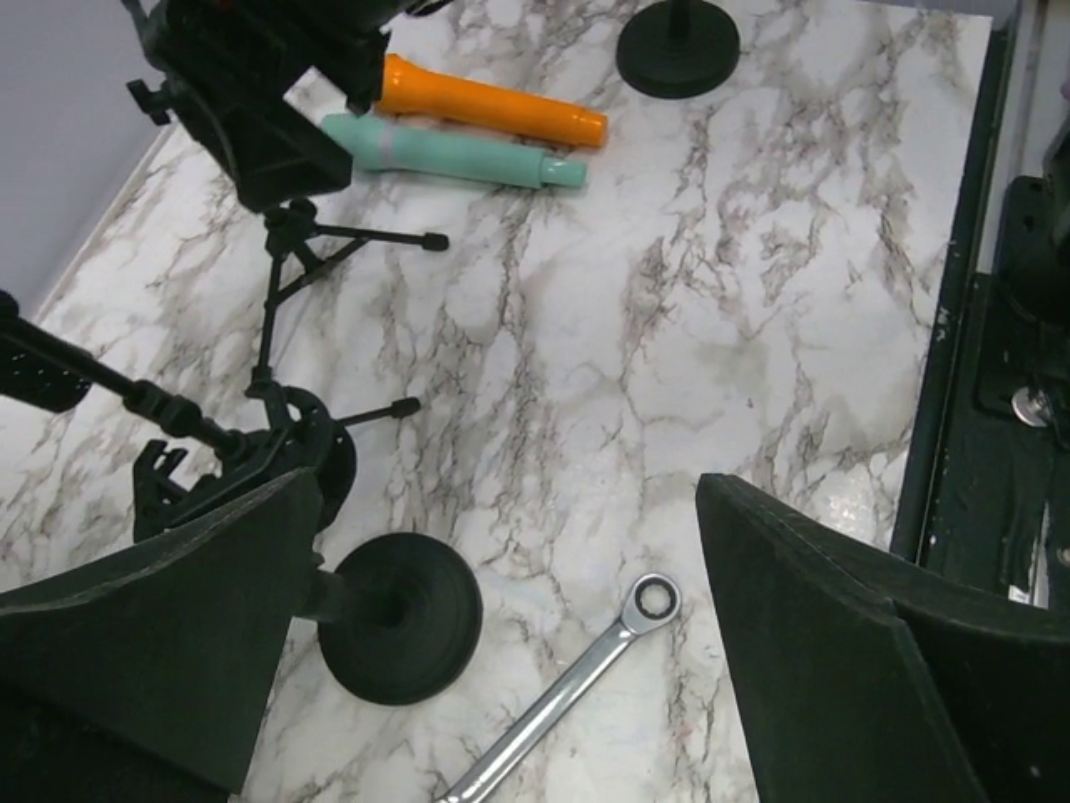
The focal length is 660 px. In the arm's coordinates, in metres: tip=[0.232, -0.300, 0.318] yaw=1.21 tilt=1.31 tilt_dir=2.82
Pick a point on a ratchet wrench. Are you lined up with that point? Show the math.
Ratchet wrench: at (644, 614)
Going straight down, the gripper lands at: (592, 632)
Offset right in the image ≈ 0.033 m
Offset up in the image ≈ 0.009 m
Image right, in the arm's axes = (cos(yaw), sin(yaw)) = (cos(1.21), sin(1.21)) = (0.353, 0.936)
Image up, in the arm's axes = (-sin(yaw), cos(yaw)) = (-0.936, 0.353)
Move = offset right × image right + offset up × image up = 0.033 × (0.353, 0.936) + 0.009 × (-0.936, 0.353) = (0.003, 0.034) m
Goal = tip + move = (0.232, -0.300) + (0.003, 0.034) = (0.235, -0.266) m
Length of the move = √(0.003² + 0.034²) = 0.034 m
Lined up (within 0.02 m)? 0.034 ≥ 0.02, so no
